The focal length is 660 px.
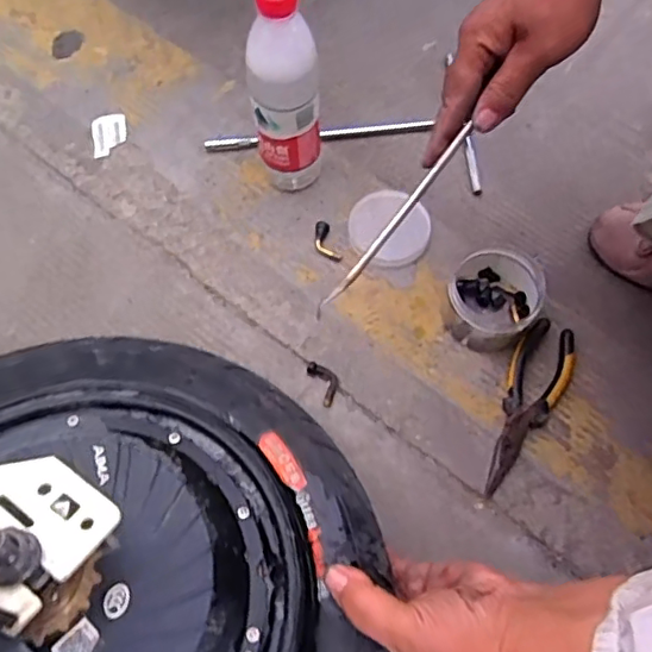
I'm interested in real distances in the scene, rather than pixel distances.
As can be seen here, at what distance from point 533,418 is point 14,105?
643mm

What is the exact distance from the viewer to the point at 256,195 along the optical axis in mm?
697

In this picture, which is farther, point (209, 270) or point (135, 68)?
point (135, 68)

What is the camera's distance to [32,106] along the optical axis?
28.89 inches

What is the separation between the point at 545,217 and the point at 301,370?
0.298 metres

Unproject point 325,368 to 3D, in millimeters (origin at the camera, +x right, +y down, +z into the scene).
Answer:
(-1, 39, 619)

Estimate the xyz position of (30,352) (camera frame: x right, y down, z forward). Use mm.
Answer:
(-204, 18, 458)

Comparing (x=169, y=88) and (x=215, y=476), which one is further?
(x=169, y=88)

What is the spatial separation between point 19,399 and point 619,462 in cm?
48.7

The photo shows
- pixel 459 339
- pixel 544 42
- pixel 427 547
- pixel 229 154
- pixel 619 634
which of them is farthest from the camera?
pixel 229 154

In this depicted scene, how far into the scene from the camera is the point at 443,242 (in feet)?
2.195

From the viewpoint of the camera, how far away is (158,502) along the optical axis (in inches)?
14.96

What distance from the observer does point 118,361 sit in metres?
0.456

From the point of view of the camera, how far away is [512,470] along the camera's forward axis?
0.583m

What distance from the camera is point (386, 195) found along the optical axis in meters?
0.685

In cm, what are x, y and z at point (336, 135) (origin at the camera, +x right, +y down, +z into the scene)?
(1.1, -20.4, 70.6)

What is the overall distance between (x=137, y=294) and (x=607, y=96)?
1.929 feet

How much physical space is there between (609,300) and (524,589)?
363 mm

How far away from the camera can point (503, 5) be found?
39.7cm

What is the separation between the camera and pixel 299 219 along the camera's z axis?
67.8 cm

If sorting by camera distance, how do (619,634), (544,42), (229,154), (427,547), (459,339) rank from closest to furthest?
(619,634) < (544,42) < (427,547) < (459,339) < (229,154)

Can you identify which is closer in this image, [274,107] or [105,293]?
[274,107]

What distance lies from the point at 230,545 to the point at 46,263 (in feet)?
1.380
